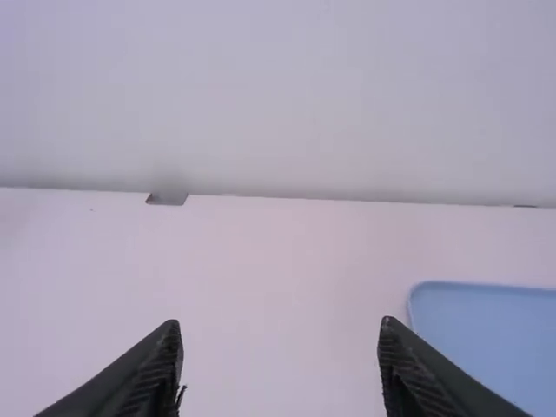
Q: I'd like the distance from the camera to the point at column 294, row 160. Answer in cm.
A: 54.2 centimetres
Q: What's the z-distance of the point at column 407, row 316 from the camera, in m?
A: 0.374 metres
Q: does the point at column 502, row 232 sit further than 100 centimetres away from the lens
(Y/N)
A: N
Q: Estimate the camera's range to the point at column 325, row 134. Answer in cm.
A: 51.1 centimetres
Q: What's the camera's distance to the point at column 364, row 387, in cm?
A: 31.4 centimetres
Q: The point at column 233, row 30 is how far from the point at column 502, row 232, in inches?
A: 18.2 inches
